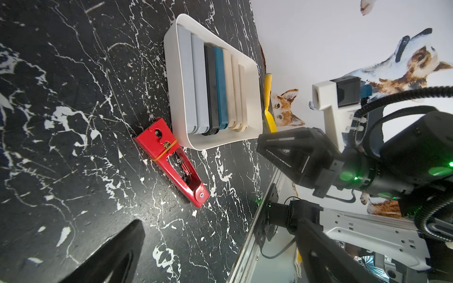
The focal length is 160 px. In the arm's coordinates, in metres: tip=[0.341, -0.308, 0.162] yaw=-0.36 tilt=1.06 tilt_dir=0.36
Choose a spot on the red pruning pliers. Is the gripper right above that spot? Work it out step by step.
Red pruning pliers: at (157, 140)
Spot straight below the gripper: (117, 196)
Error right in the picture: about 0.033 m
Error up in the picture: about 0.063 m
Picture right, in the arm's axes = (cos(yaw), sin(yaw)) = (cos(-0.36), sin(-0.36)) = (0.936, -0.352)
Picture up, in the arm's axes = (-sin(yaw), cos(yaw)) = (0.352, 0.936)
Move = error right * picture right + error up * picture up = 0.033 * (0.936, -0.352) + 0.063 * (0.352, 0.936) = (0.053, 0.047) m
New position = tip + move = (0.341, -0.308) + (0.053, 0.047) = (0.394, -0.261) m
Length of the move = sqrt(0.053^2 + 0.047^2) = 0.071 m
Lined up (within 0.02 m)? 0.071 >= 0.02, so no
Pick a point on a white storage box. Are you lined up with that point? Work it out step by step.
White storage box: at (171, 73)
Spot straight below the gripper: (117, 196)
Error right in the picture: about 0.050 m
Error up in the picture: about 0.158 m
Picture right, in the arm's axes = (cos(yaw), sin(yaw)) = (cos(-0.36), sin(-0.36)) = (0.936, -0.352)
Picture up, in the arm's axes = (-sin(yaw), cos(yaw)) = (0.352, 0.936)
Move = error right * picture right + error up * picture up = 0.050 * (0.936, -0.352) + 0.158 * (0.352, 0.936) = (0.102, 0.130) m
New position = tip + move = (0.341, -0.308) + (0.102, 0.130) = (0.443, -0.178) m
Length of the move = sqrt(0.102^2 + 0.130^2) = 0.165 m
Lined up (within 0.02 m)? 0.165 >= 0.02, so no
